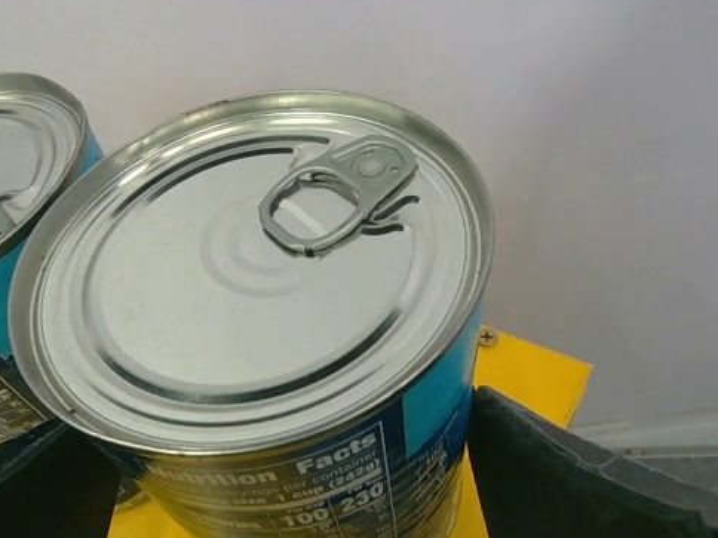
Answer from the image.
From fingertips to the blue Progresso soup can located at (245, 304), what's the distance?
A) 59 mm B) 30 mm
A) 59 mm
